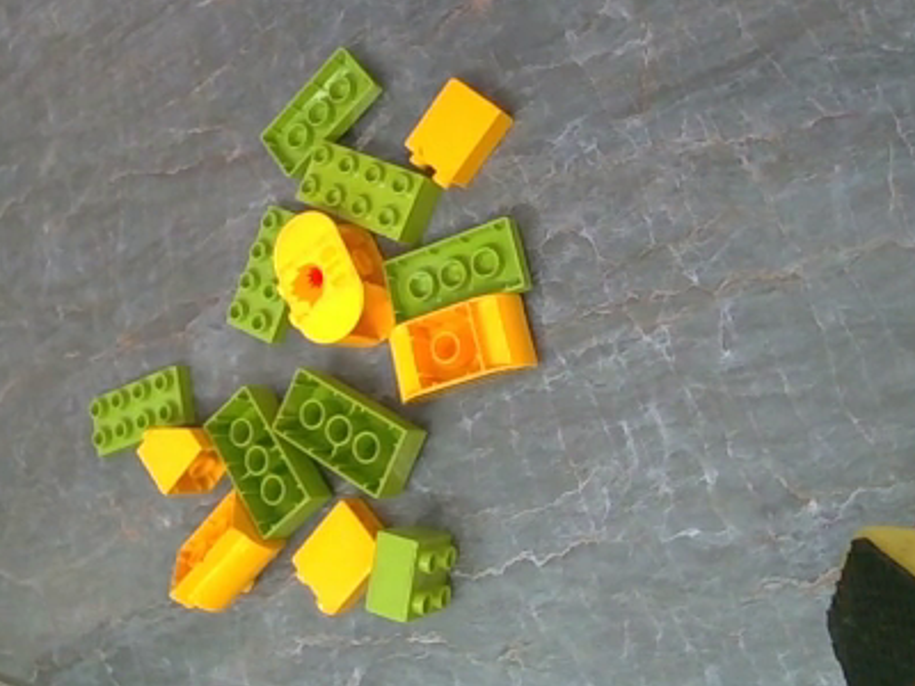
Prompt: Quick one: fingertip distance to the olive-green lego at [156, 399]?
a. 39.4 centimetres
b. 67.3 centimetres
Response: a

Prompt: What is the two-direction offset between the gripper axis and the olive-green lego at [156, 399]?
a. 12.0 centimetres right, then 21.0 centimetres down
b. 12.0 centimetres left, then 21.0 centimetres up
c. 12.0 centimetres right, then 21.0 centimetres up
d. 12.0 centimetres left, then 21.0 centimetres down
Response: d

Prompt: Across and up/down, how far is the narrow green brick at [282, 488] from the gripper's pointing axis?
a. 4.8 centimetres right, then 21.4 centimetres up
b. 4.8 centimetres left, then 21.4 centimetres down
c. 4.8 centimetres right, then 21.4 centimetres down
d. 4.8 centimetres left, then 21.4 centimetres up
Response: b

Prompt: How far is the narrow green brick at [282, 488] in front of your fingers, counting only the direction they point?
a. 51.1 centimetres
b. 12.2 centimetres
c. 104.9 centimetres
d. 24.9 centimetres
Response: d

